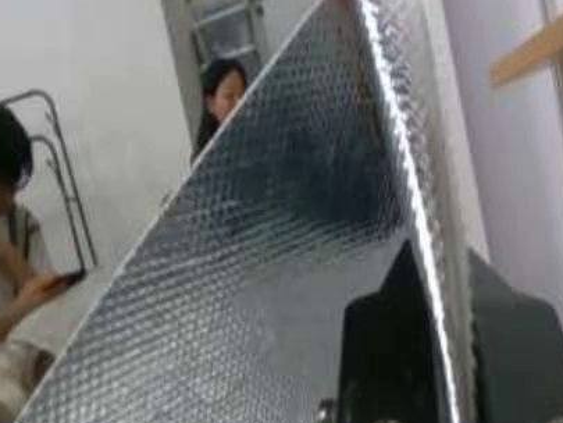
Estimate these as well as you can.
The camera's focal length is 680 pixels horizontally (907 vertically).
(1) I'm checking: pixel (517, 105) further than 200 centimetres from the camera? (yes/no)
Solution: no
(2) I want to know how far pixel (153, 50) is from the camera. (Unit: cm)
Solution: 319.8 centimetres
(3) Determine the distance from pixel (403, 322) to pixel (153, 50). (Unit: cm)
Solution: 318.8 centimetres
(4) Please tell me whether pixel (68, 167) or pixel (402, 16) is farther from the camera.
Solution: pixel (68, 167)
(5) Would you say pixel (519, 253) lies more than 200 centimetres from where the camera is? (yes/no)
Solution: no
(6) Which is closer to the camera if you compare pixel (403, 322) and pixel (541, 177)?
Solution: pixel (403, 322)
